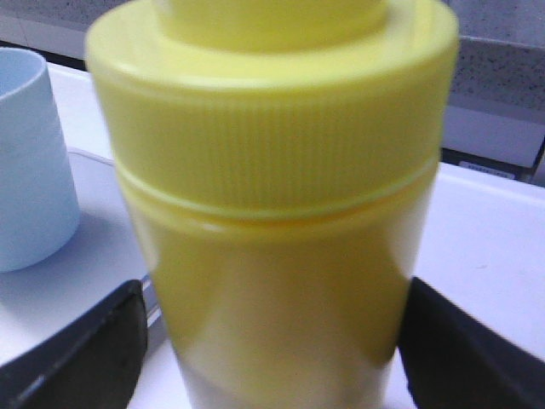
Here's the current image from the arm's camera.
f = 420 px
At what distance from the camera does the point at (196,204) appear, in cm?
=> 6.6
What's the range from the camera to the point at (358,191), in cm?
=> 7.0
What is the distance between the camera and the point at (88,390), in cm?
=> 8.1
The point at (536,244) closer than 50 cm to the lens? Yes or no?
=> Yes.
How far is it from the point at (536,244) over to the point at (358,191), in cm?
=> 23.8
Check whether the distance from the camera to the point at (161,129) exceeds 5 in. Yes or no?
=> No.
